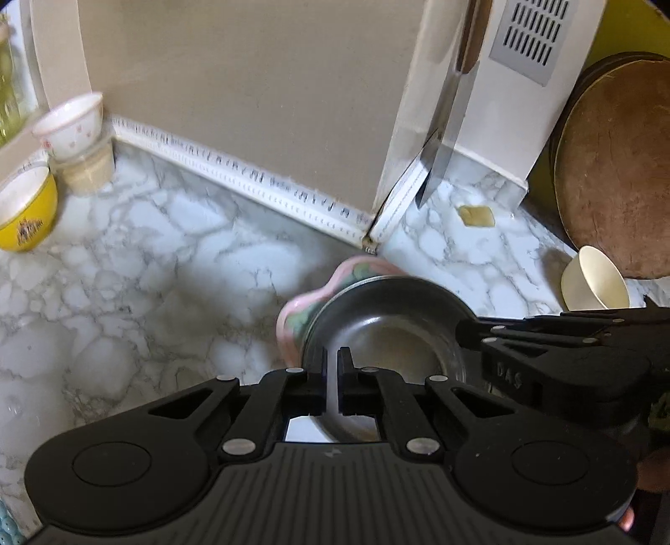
Q1. Find the dark metal bowl. Give the pixel, then the depth in m.
A1. x=390, y=319, 0.203m

Q2. Find the pink wavy-edged dish and give the pixel.
A2. x=293, y=315

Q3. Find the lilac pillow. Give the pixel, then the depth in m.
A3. This image doesn't seem to have a lilac pillow in it.

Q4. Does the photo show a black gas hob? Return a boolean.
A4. False

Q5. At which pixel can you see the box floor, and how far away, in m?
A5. I don't see any box floor in this image.

